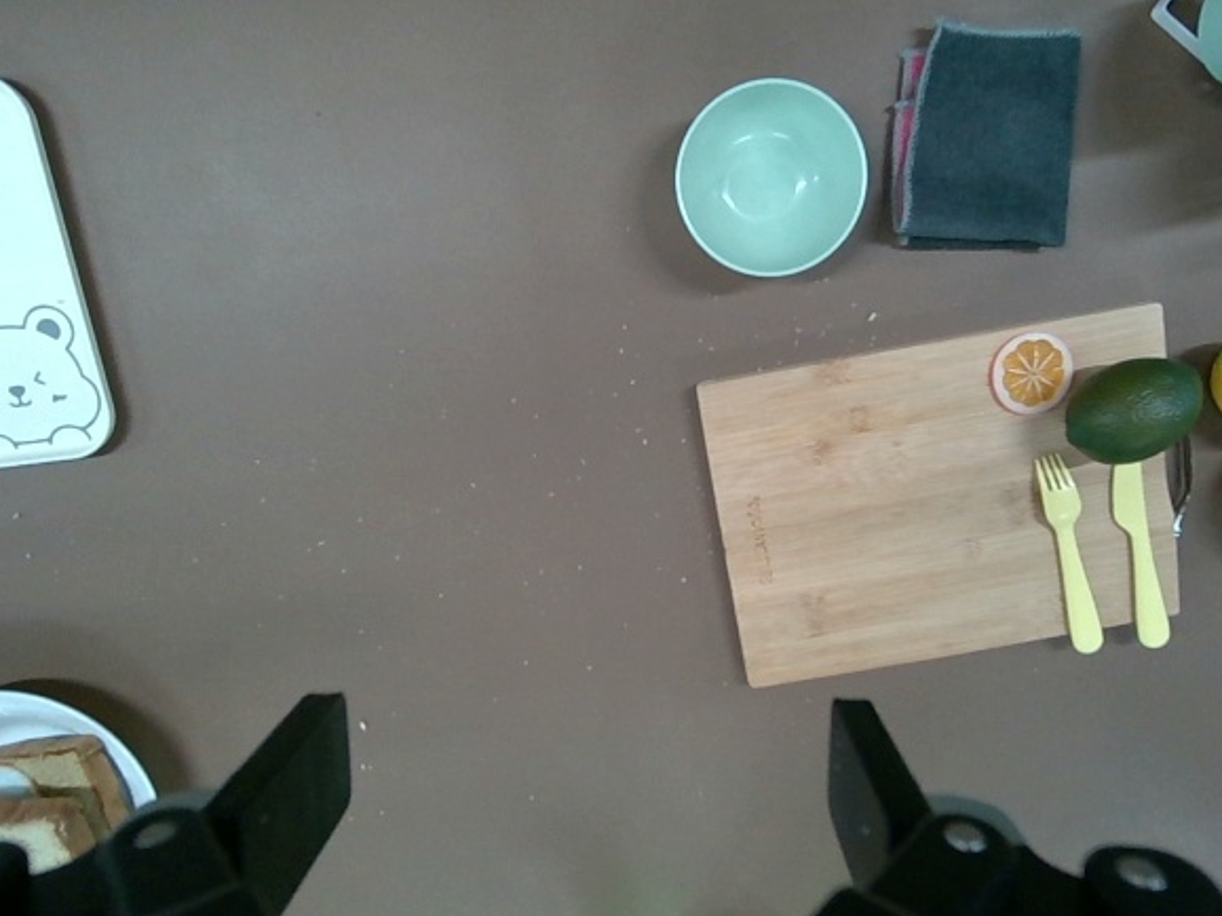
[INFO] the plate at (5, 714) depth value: 62.7 centimetres
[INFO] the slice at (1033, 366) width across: 5.7 centimetres
